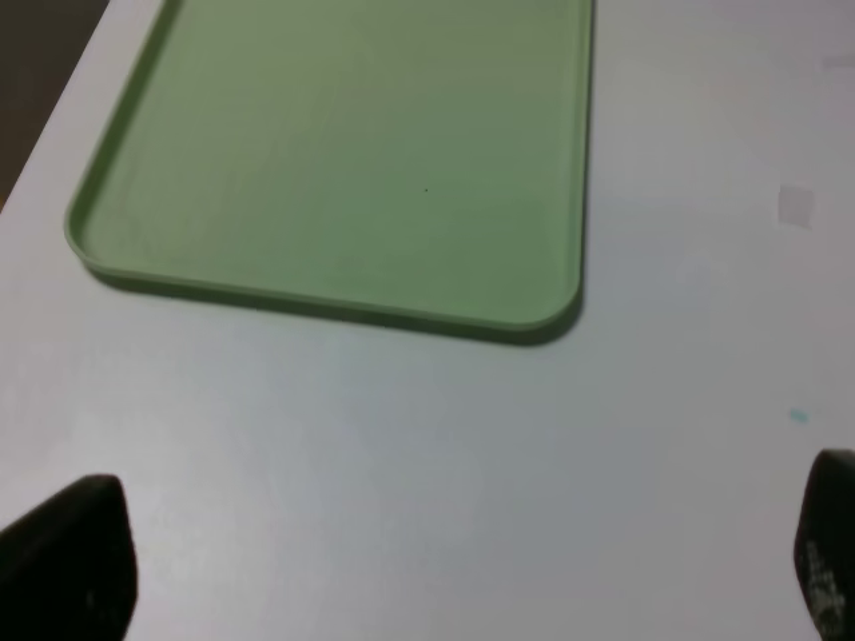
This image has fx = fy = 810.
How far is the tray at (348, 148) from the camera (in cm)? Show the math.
Real span ≈ 27.0 cm
Edges: (97, 149), (586, 173)
Span in the image = √((586 - 97)² + (173 - 149)²) = 490 px
Distance = focal length · real span / span in the image = 810 · 27.0 / 490 = 44.6 cm
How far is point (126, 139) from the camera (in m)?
0.457
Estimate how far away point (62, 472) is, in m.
0.356
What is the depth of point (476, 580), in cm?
34.2
